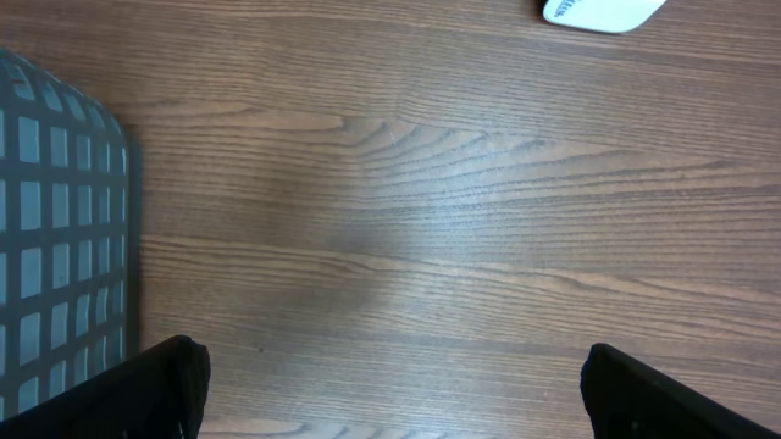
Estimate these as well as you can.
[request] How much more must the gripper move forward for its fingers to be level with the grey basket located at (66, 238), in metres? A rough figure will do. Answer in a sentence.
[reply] The forward offset of the grey basket located at (66, 238) from the gripper's fingertips along the gripper's axis is 0.14 metres.
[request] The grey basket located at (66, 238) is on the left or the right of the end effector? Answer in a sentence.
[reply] To grasp the grey basket located at (66, 238), the jaws have to slide left.
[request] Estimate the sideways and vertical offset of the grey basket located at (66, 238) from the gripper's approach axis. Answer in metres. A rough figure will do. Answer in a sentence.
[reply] To line the gripper up with the grey basket located at (66, 238) in its own frame, it should move 0.20 metres left and 0.04 metres down.
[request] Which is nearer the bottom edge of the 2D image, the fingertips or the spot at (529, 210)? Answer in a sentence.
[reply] The fingertips are nearer the bottom of the 2D image than the spot at (529, 210).
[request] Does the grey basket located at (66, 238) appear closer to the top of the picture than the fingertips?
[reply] Yes.
